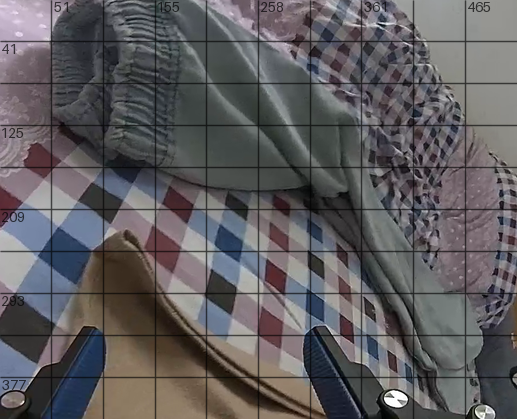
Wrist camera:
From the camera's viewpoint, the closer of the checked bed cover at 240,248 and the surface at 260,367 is the surface at 260,367.
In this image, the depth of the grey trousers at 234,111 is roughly 27.0 centimeters.
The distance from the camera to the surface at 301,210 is 37.0 centimeters.
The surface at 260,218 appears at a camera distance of 30.7 centimeters.
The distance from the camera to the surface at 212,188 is 28.6 centimeters.
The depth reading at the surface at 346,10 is 59.6 centimeters.
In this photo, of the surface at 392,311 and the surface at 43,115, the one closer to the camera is the surface at 43,115.
